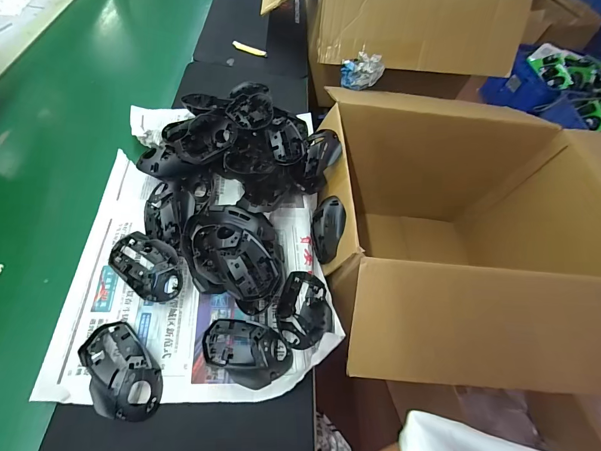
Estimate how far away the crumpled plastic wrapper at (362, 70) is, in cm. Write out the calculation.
Opposite edges: (340, 69), (385, 69)
Actual span ~ 11.2 cm
Span in the image = 385 - 340 = 45 px
Focal length ~ 310 px
Depth = focal length * actual span / span in the image = 310 * 11.2 / 45 = 77.2 cm
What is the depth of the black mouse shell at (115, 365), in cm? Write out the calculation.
Opposite edges: (121, 321), (121, 420)
Actual span ~ 11.9 cm
Span in the image = 420 - 321 = 99 px
Depth = focal length * actual span / span in the image = 310 * 11.9 / 99 = 37.3 cm
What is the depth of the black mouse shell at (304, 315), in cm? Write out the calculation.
Opposite edges: (303, 271), (303, 350)
Actual span ~ 11.1 cm
Span in the image = 350 - 271 = 79 px
Depth = focal length * actual span / span in the image = 310 * 11.1 / 79 = 43.6 cm
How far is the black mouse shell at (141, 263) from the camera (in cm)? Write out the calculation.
Opposite edges: (122, 237), (178, 294)
Actual span ~ 11.4 cm
Span in the image = sqrt((178 - 122)**2 + (294 - 237)**2) = 80 px
Depth = focal length * actual span / span in the image = 310 * 11.4 / 80 = 44.2 cm
